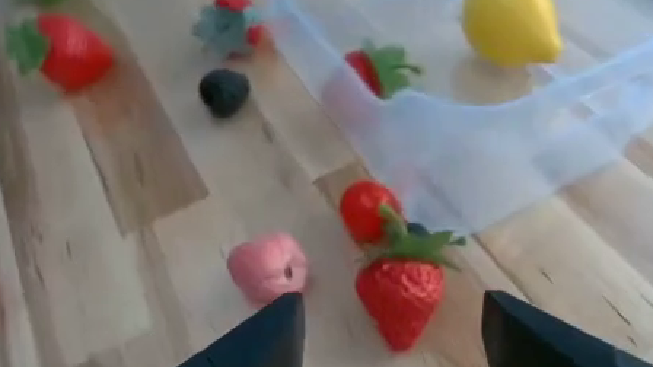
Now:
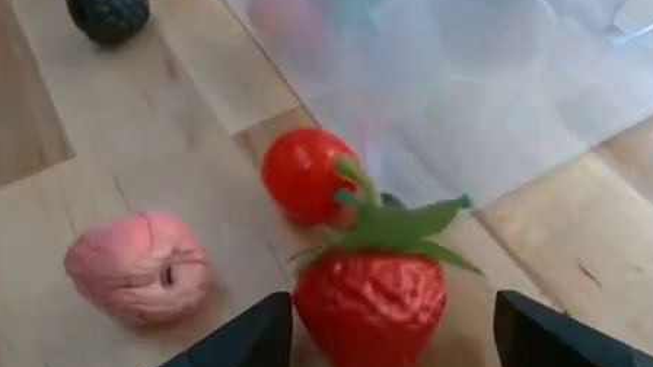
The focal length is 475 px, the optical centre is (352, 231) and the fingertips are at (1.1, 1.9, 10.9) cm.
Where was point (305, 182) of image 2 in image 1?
[366, 217]
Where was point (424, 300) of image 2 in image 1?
[434, 286]
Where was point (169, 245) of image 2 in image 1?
[290, 254]
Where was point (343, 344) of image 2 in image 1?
[385, 310]
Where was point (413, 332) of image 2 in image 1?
[427, 303]
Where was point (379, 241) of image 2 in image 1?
[407, 253]
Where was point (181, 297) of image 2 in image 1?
[295, 283]
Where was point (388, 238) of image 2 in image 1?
[411, 251]
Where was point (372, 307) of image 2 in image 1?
[405, 288]
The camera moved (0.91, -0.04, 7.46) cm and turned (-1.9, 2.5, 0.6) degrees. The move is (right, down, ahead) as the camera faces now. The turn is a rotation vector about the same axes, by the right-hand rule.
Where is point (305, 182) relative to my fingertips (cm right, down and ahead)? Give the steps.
In image 1: (366, 217)
Lens distortion: small
Corrected for the turn = (366, 217) rotated by (1.9, -2.5, -0.6) degrees = (345, 201)
Disparity in x = 345 - 305 = 40 px
Pixels from centre = 345 - 352 = -7 px
Depth = (focal length · move right - pixels from centre · move ahead) / disparity = (475 · 0.91 - (-7) · 7.46) / 40 = (432.25 - (-52.22)) / 40 = 484.47 / 40 = 12.1 cm
Right of the camera = (x - centre x) · depth / focal length = (305 - 352) · 12.1 / 475 = -1.2 cm
Down from the camera = (y - centre y) · depth / focal length = (182 - 231) · 12.1 / 475 = -1.2 cm
Offset = (right, down, depth) - fingertips = (-1.2, -1.2, 12.1) - (1.1, 1.9, 10.9) = (-2.3, -3.1, 1.2) cm
Would the fingertips close on that exact spot? no
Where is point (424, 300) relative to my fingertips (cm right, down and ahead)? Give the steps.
In image 1: (434, 286)
Lens distortion: small
Corrected for the turn = (434, 286) rotated by (1.9, -2.5, -0.6) degrees = (413, 269)
Disparity in y = 269 - 300 = -31 px
Pixels from centre = 269 - 231 = 38 px
Depth = (focal length · move down - pixels from centre · move ahead) / disparity = (475 · (-0.04) - 38 · 7.46) / (-31) = (-19 - 283.48) / (-31) = -302.48 / (-31) = 9.8 cm
Right of the camera = (x - centre x) · depth / focal length = (424 - 352) · 9.8 / 475 = 1.5 cm
Down from the camera = (y - centre y) · depth / focal length = (300 - 231) · 9.8 / 475 = 1.4 cm
Offset = (right, down, depth) - fingertips = (1.5, 1.4, 9.8) - (1.1, 1.9, 10.9) = (0.4, -0.5, -1.1) cm
Would the fingertips close on that exact spot? yes
